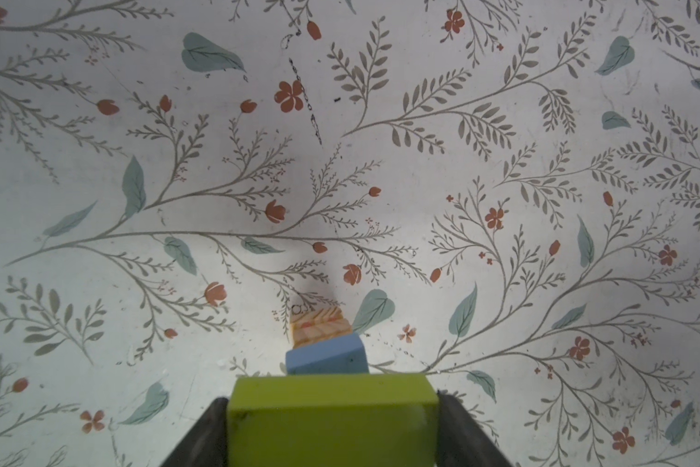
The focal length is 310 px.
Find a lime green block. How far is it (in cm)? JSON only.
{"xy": [327, 437], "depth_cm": 8.6}
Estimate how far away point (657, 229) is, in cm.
21.9
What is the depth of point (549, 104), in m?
0.201
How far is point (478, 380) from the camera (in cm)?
20.2
